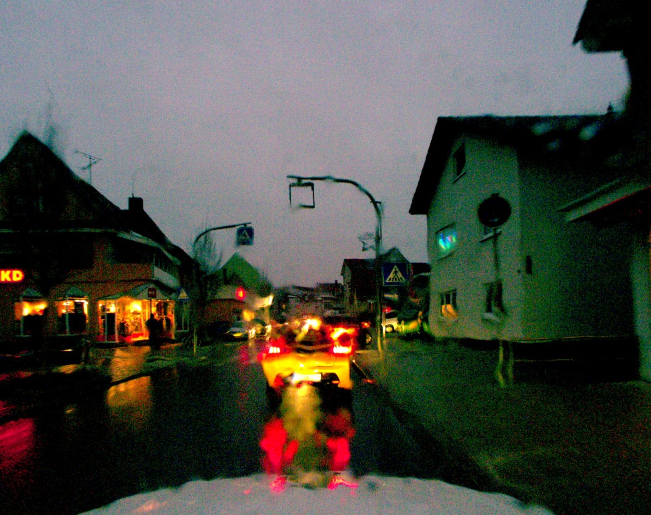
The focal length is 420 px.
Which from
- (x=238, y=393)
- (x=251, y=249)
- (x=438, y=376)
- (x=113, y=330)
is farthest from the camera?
(x=113, y=330)

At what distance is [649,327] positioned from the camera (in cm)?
799

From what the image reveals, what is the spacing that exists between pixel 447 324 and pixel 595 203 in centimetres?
1121

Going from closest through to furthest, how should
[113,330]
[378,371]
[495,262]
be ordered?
[378,371]
[495,262]
[113,330]

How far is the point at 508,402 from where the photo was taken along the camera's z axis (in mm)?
6669

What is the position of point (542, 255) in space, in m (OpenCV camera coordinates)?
(6.29, 0.01, 12.75)

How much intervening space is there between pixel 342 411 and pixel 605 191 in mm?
5854

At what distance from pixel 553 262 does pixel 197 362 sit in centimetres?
1493

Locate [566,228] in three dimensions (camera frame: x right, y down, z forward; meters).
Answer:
(7.01, -0.77, 12.93)

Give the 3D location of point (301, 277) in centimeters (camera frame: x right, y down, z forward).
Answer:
(-46, 39, 782)

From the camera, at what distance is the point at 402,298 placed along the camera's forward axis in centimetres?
2570

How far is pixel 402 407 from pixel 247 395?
9.88ft

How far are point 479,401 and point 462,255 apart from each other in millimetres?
10594

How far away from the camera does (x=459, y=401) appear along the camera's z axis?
7.11m

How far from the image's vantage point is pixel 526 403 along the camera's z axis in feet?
21.4

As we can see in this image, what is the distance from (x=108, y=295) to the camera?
2496 centimetres

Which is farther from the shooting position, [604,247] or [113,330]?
[113,330]

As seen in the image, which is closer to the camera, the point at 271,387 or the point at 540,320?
the point at 271,387

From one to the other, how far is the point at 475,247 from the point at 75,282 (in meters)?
22.5

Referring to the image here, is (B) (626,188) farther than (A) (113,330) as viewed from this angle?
No

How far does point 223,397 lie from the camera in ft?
25.7

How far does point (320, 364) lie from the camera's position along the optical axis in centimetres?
758

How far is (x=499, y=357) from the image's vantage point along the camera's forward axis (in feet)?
41.3
